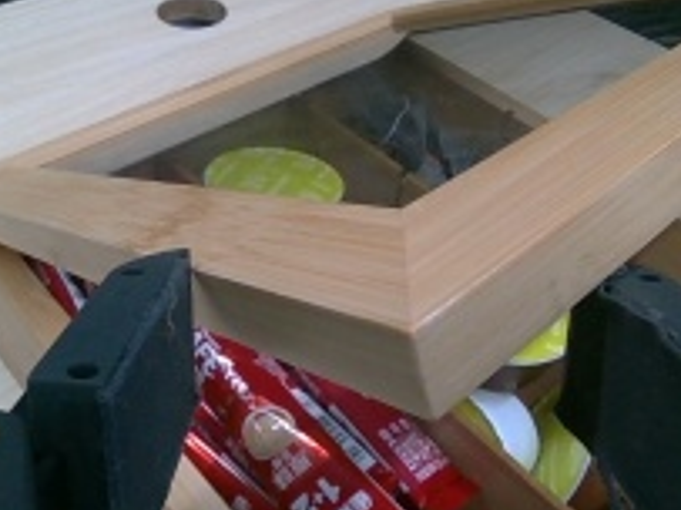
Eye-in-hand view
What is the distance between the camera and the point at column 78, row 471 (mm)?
70 mm

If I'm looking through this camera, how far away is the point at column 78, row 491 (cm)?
7.1 cm

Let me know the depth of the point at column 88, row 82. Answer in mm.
446 mm

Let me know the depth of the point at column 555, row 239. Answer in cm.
8.9 cm

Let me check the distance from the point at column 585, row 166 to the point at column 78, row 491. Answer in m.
0.076 m

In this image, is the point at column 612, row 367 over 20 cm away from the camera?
No

